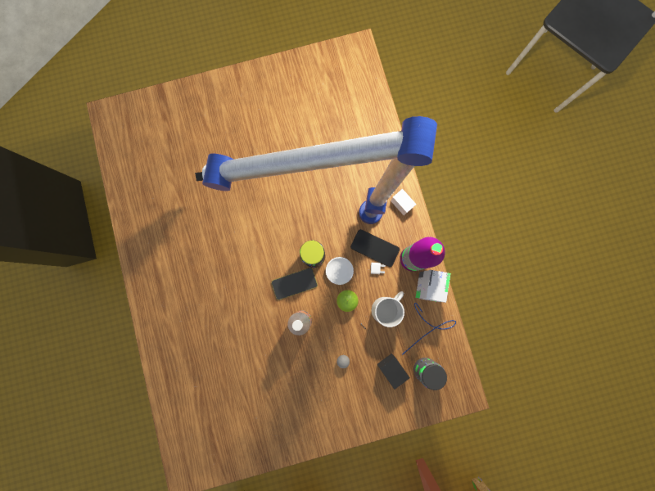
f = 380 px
> From the camera's point of view, is the jar at 312,254 more than 200 centimetres away? Reply YES or NO.
NO
> From the camera's point of view, is the bottle at 300,322 more than 60 centimetres away? Reply YES or NO.
YES
> From the camera's point of view, is point 481,339 more than 400 centimetres away? Reply YES or NO.
NO
